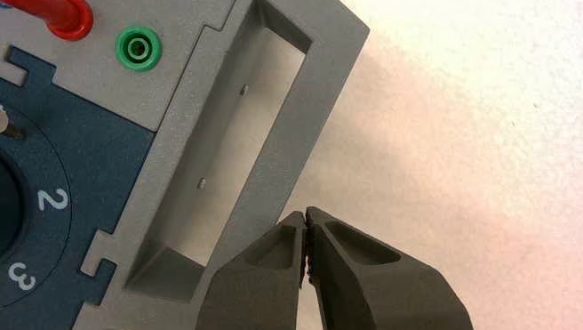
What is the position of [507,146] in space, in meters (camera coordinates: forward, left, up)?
(0.209, -0.118, 0.010)

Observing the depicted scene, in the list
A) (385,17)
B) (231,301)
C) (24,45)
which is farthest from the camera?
(385,17)

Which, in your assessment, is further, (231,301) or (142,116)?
(142,116)

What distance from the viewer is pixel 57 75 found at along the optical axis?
0.123 m

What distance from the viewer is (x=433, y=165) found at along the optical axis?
0.210m

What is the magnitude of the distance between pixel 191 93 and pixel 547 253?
0.213 metres

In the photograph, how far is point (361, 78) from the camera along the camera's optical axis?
0.671 feet

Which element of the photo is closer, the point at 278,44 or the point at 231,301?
the point at 231,301

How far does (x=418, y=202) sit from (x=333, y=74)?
11.4 cm

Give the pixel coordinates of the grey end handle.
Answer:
[281, 118]

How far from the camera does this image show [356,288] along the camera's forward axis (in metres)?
0.080

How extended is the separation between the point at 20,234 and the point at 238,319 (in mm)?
103

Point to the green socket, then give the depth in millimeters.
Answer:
(139, 47), 123 millimeters

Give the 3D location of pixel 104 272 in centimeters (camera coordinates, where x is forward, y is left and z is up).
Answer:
(13.3, 6.6, -3.8)

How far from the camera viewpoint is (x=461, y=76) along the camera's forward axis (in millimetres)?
204

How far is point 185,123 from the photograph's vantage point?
12.6cm

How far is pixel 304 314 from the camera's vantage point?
218 mm

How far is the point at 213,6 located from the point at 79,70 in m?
0.050

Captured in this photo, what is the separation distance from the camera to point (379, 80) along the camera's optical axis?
20.5 centimetres
